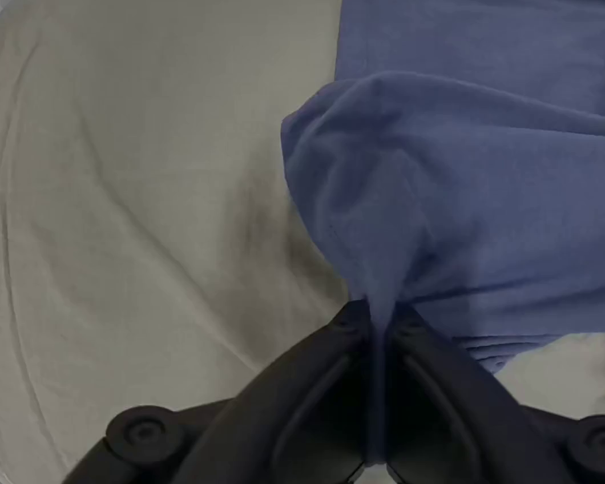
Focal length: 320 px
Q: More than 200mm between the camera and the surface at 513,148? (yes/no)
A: no
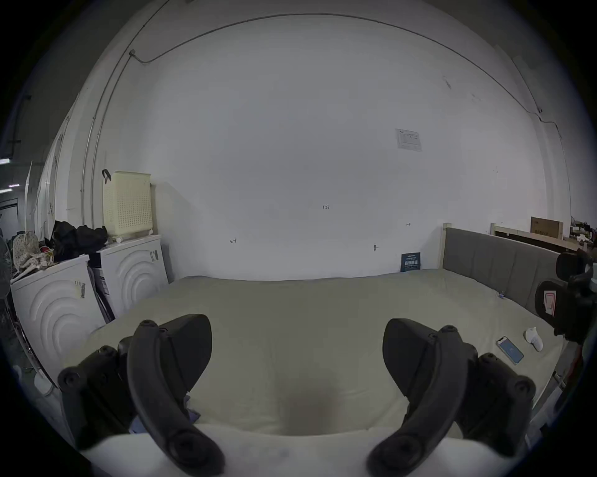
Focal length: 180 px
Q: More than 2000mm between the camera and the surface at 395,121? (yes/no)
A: no
